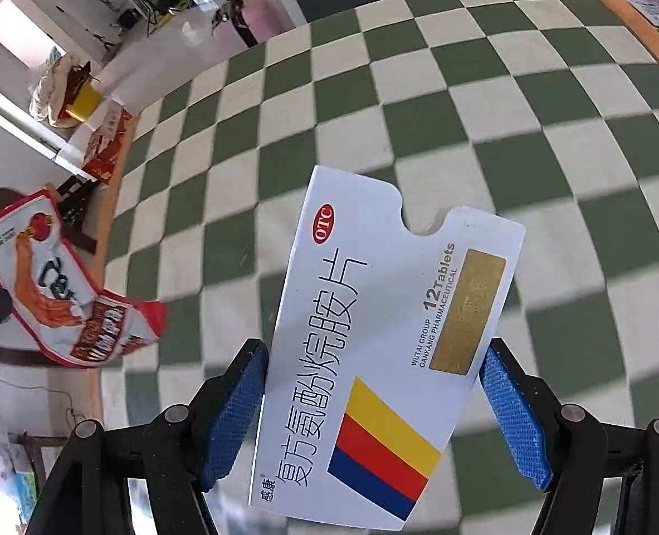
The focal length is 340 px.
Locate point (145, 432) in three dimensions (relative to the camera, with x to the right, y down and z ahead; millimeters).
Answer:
(-46, 40, 68)

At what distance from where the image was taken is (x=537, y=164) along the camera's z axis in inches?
10.19

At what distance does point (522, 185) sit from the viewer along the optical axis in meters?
0.259

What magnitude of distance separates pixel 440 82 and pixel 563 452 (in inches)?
14.54

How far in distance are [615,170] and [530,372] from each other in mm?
203

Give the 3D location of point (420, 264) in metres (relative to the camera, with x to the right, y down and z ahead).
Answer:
(0.027, -0.001, 0.100)

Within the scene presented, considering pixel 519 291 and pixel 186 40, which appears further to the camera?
pixel 186 40

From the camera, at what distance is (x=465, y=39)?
0.330m

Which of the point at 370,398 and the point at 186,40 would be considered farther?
the point at 186,40

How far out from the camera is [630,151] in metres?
0.222

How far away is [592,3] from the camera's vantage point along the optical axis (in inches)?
10.92

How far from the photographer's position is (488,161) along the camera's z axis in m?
0.277

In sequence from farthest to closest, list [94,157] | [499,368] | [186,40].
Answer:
[186,40], [94,157], [499,368]

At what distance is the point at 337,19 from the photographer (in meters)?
0.427

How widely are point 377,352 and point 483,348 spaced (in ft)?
0.114

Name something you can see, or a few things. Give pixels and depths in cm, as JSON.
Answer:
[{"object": "white medicine box", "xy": [376, 353], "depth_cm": 10.4}]

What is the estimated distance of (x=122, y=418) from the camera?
0.359m

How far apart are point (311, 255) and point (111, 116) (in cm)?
225.8
